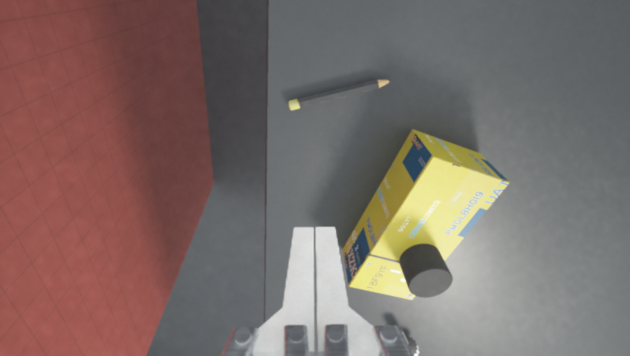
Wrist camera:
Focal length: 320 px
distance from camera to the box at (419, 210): 297 millimetres.
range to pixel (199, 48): 1095 millimetres.
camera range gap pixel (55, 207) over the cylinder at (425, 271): 151 millimetres.
